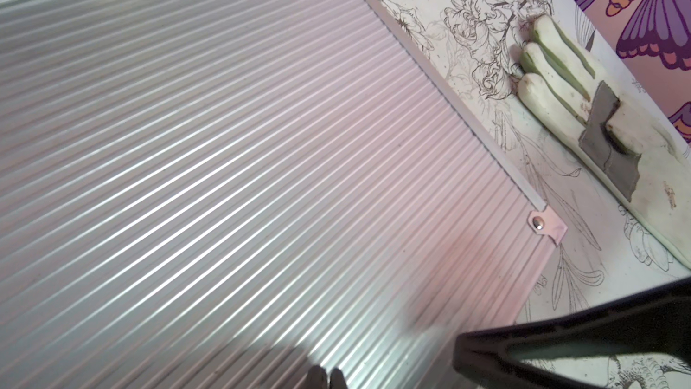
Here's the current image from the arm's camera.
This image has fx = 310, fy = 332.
Question: Tell me whether the white work glove seen at [594, 128] is above or below the gripper axis in the wrist view, and how far.
Answer: up by 0.6 inches

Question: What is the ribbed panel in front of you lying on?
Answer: A surface with floral line drawings

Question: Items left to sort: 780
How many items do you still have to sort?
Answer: I still have 780 items to sort.

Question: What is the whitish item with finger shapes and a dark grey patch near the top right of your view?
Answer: It looks like a work glove.

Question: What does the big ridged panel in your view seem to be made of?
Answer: It seems to be made of shiny, silvery metal.

Question: Is the white work glove seen at [594, 128] positioned to the left or right of the gripper in this frame?
Answer: right

Question: How much more must the gripper move forward for its fingers to be level with the white work glove seen at [594, 128]?
Answer: 9.5 inches

